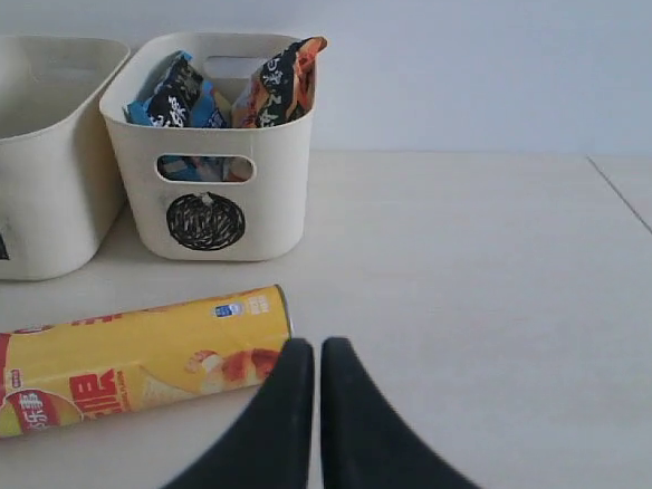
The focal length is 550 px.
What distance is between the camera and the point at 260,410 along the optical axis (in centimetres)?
8.7

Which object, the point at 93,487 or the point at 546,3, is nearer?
the point at 93,487

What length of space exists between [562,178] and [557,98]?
0.095 metres

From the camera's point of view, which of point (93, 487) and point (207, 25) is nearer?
point (93, 487)

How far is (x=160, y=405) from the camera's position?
0.388 m

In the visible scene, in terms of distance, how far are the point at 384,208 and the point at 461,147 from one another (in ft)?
0.557

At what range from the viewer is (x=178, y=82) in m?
0.552

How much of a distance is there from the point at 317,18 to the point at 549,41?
0.260 metres

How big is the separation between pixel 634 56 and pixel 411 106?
0.830ft

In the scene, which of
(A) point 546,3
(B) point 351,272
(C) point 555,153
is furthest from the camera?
(C) point 555,153

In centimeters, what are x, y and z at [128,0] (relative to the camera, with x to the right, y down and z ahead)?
(-21.2, -26.2, 58.9)

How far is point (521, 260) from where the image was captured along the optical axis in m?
0.528

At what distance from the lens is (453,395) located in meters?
0.401

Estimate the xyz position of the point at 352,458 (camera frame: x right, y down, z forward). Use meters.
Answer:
(0.003, 0.028, 0.074)

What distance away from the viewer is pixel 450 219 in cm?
58.1

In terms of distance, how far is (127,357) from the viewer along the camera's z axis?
0.349 m

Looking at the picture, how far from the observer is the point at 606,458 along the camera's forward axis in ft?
1.201

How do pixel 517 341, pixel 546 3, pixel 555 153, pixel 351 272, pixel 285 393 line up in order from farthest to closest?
1. pixel 555 153
2. pixel 546 3
3. pixel 351 272
4. pixel 517 341
5. pixel 285 393

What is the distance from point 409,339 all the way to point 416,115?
0.327 metres

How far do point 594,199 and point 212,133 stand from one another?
43.7 cm

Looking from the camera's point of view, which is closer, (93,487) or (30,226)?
(93,487)

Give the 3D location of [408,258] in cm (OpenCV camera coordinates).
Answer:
(7.9, 1.3, 52.7)

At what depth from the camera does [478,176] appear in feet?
2.139
